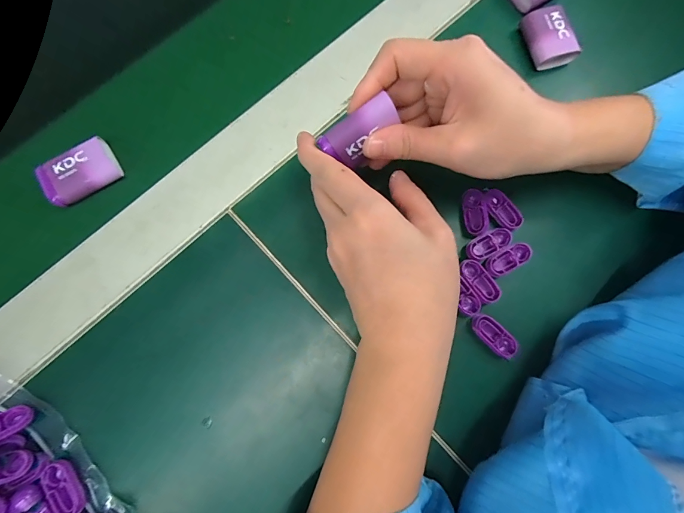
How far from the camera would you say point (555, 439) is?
0.533 ft

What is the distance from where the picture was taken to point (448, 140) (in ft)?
0.63

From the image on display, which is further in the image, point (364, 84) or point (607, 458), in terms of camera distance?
point (364, 84)

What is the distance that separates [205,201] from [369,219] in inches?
5.43

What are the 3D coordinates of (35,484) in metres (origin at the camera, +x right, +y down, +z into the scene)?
(-0.185, 0.137, 0.206)

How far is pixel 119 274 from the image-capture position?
238mm

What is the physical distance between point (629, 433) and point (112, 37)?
0.74m

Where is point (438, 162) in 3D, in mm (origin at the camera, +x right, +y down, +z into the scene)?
(56, -55, 198)

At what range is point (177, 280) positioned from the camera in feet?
0.78

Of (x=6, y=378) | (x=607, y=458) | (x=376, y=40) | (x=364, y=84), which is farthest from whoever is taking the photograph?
(x=376, y=40)

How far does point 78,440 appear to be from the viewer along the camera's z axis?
21.9 cm

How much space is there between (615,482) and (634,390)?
63 mm

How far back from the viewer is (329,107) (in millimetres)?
265

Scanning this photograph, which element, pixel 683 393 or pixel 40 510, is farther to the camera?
pixel 40 510

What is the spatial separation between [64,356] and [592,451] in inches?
11.89

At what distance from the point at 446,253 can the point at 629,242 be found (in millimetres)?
182

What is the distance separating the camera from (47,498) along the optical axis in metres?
0.20

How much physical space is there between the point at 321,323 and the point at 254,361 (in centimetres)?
5.3

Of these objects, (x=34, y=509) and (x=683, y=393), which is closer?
(x=683, y=393)

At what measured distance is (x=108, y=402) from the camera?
22.6 cm

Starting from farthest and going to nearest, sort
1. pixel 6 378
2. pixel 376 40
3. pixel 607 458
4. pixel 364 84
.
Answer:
pixel 376 40
pixel 6 378
pixel 364 84
pixel 607 458

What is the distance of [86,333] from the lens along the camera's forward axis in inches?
9.04

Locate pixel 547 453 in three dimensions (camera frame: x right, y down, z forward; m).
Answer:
(0.098, 0.094, 0.162)
